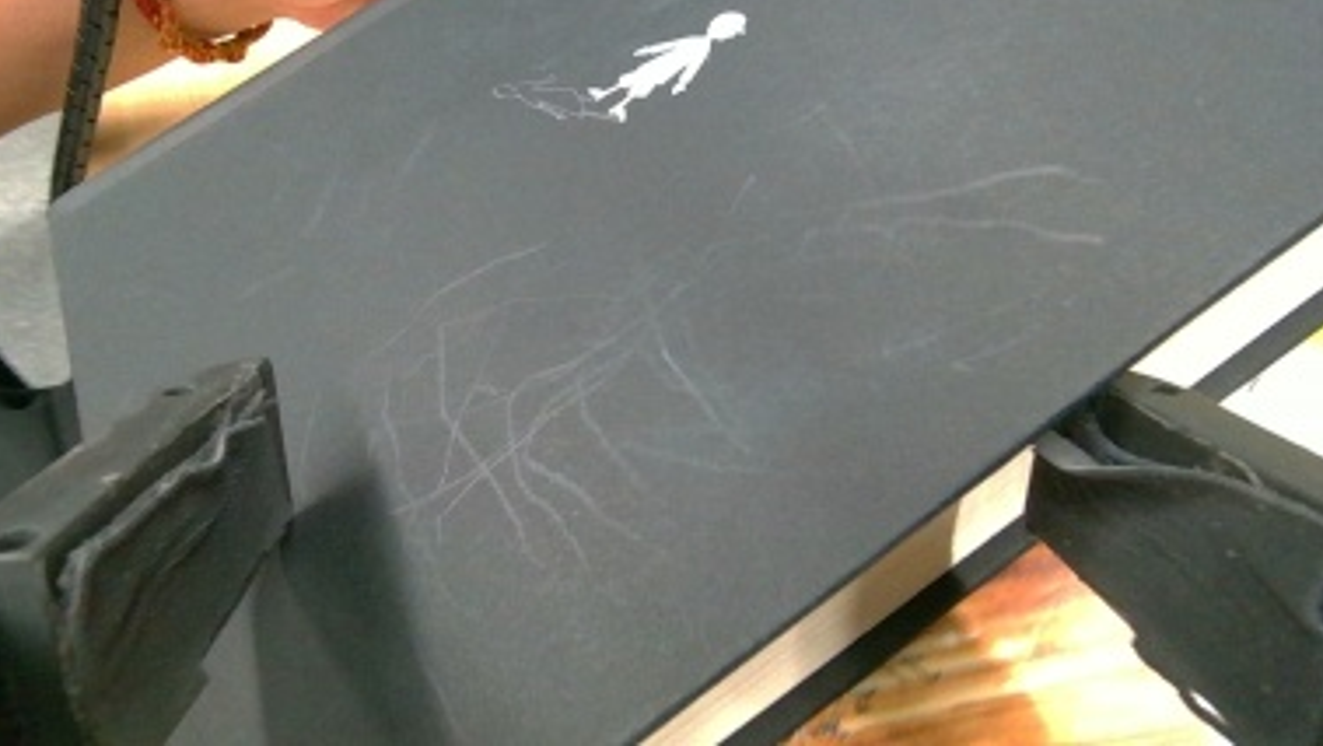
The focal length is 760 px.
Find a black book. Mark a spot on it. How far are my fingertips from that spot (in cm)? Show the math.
Where the fingertips would meet: pixel (649, 384), depth ≈ 11.2 cm
Black book: pixel (726, 257), depth ≈ 9.9 cm
Ahead = object depth - fingertip depth = 9.9 - 11.2 = -1.3 cm
Right of the fingertips ≈ 0.9 cm
Down from the fingertips ≈ -1.7 cm
Straight-line distance = sqrt(ahead^2 + right^2 + down^2) = sqrt((-1.3)^2 + 0.9^2 + (-1.7)^2) = 2.3 cm
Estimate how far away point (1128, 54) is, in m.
0.100
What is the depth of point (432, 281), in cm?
11.3
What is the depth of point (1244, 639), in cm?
6.3
